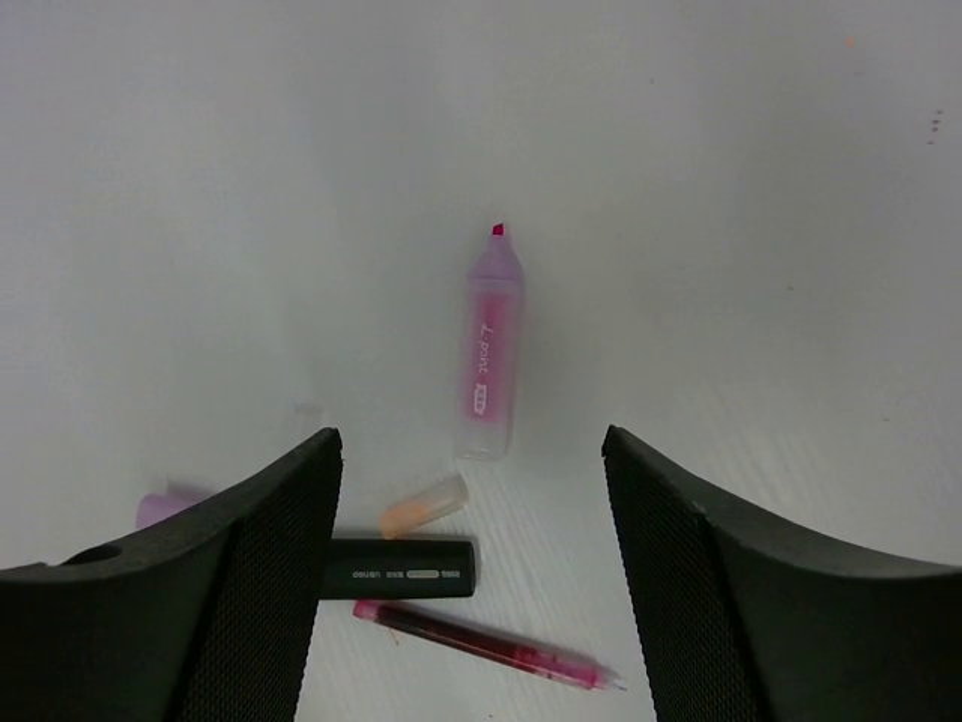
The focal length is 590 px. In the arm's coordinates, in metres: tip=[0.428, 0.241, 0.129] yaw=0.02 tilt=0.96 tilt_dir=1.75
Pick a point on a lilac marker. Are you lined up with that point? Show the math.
Lilac marker: pixel (496, 279)
Where the gripper would land, going straight down: (531, 427)
Gap right in the picture: about -0.015 m
Gap up in the picture: about 0.066 m
Picture right, in the arm's axes = (cos(yaw), sin(yaw)) = (cos(0.02), sin(0.02)) = (1.000, 0.020)
Picture up, in the arm's axes = (-sin(yaw), cos(yaw)) = (-0.020, 1.000)
Move = gap right * picture right + gap up * picture up = -0.015 * (1.000, 0.020) + 0.066 * (-0.020, 1.000) = (-0.016, 0.066) m
Goal = tip + move = (0.428, 0.241) + (-0.016, 0.066) = (0.412, 0.307) m
Length of the move = sqrt((-0.016)^2 + 0.066^2) = 0.068 m
Lined up (within 0.02 m)? 0.068 >= 0.02, so no
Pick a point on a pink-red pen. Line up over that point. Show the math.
Pink-red pen: pixel (568, 670)
Where the gripper would land, going straight down: (531, 427)
Gap right in the picture: about 0.014 m
Gap up in the picture: about -0.103 m
Picture right, in the arm's axes = (cos(yaw), sin(yaw)) = (cos(0.02), sin(0.02)) = (1.000, 0.020)
Picture up, in the arm's axes = (-sin(yaw), cos(yaw)) = (-0.020, 1.000)
Move = gap right * picture right + gap up * picture up = 0.014 * (1.000, 0.020) + (-0.103) * (-0.020, 1.000) = (0.016, -0.103) m
Goal = tip + move = (0.428, 0.241) + (0.016, -0.103) = (0.444, 0.138) m
Length of the move = sqrt(0.016^2 + (-0.103)^2) = 0.104 m
Lined up before moving (within 0.02 m)? 0.104 >= 0.02, so no
